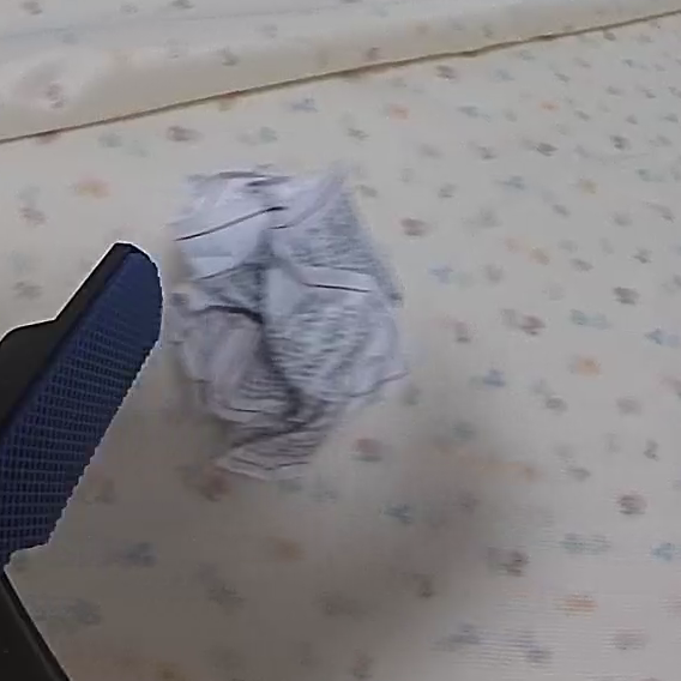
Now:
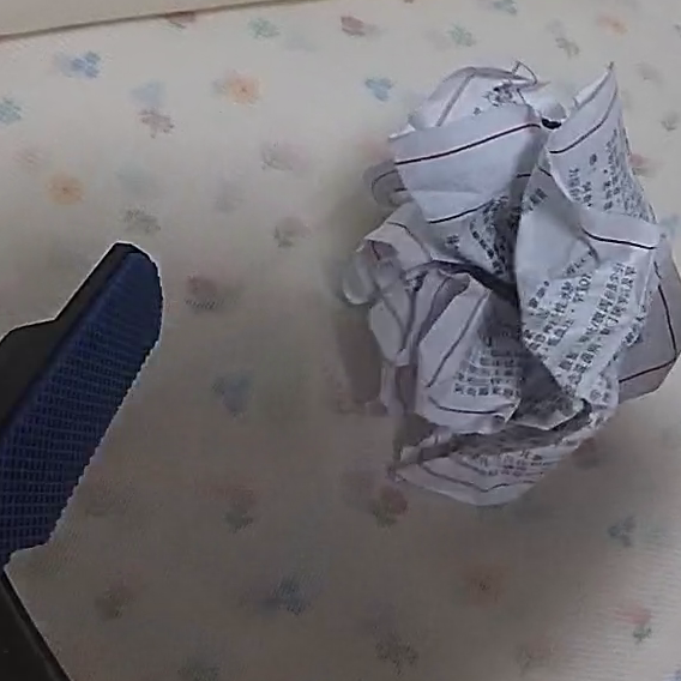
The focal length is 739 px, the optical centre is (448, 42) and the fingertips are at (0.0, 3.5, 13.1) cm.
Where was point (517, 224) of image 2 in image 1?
[265, 278]
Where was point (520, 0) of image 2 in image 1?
[319, 100]
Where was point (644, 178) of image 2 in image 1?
[415, 238]
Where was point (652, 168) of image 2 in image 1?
[426, 230]
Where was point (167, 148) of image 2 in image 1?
[42, 235]
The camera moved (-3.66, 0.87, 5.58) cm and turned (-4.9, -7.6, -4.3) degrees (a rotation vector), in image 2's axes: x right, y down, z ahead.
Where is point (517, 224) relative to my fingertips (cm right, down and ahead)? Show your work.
Same point in image 1: (265, 278)
Lens distortion: too large to triangulate
Depth ~ 11.7 cm
Right of the camera = (x - centre x) * depth / focal length = (517 - 448) * 11.7 / 739 = 1.1 cm
Down from the camera = (y - centre y) * depth / focal length = (224 - 42) * 11.7 / 739 = 2.9 cm
Offset = (right, down, depth) - fingertips = (1.1, 2.9, 11.7) - (0.0, 3.5, 13.1) = (1.1, -0.6, -1.4) cm
Between the fingers? yes
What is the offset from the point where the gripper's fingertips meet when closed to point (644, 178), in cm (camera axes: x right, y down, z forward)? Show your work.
Same point in image 1: (415, 238)
Lens distortion: small
Without the rotation = (415, 238) rotated by (4.9, 7.6, 4.3) degrees = (501, 173)
Shift in x = 501 - 644 = -143 px
Pixels from centre = 501 - 448 = 53 px
Depth = (focal length * move right - pixels from centre * move ahead) / shift = (739 * (-3.66) - 53 * 5.58) / (-143) = (-2704.74 - 295.74) / (-143) = -3000.48 / (-143) = 21.0 cm
Right of the camera ~ 5.8 cm
Down from the camera ~ 4.0 cm
Offset = (right, down, depth) - fingertips = (5.8, 4.0, 21.0) - (0.0, 3.5, 13.1) = (5.8, 0.5, 7.9) cm
Between the fingers? no
